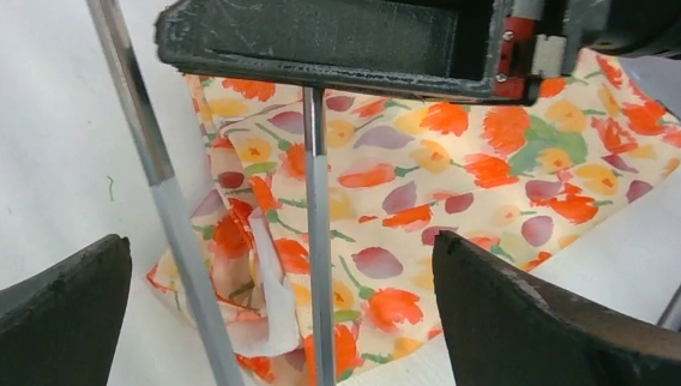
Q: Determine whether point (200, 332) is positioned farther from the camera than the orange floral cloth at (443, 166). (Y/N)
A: N.
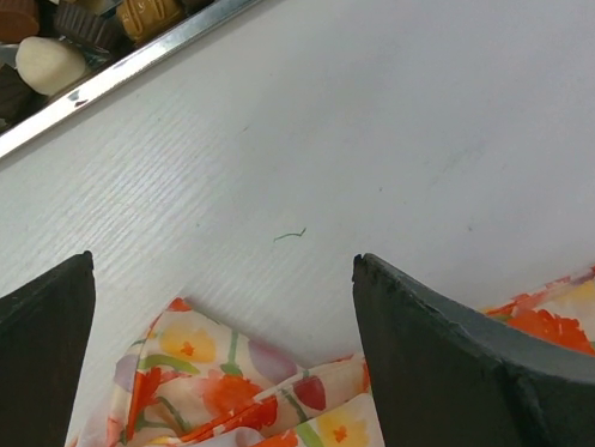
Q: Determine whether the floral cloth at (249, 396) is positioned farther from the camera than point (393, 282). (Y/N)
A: Y.
